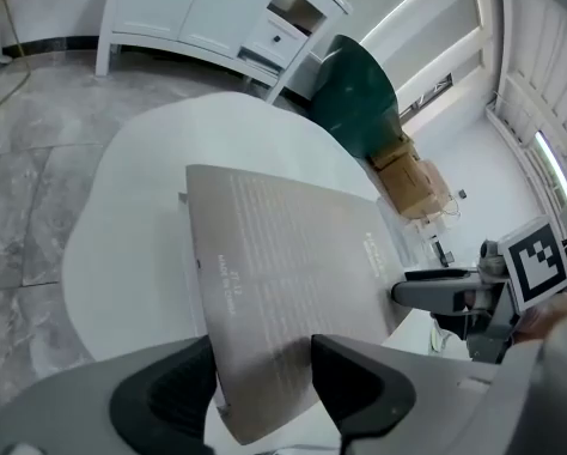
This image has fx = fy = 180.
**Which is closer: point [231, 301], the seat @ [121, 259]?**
point [231, 301]

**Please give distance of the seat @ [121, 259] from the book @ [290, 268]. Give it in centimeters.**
15.9

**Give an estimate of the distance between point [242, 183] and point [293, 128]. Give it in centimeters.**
44.6

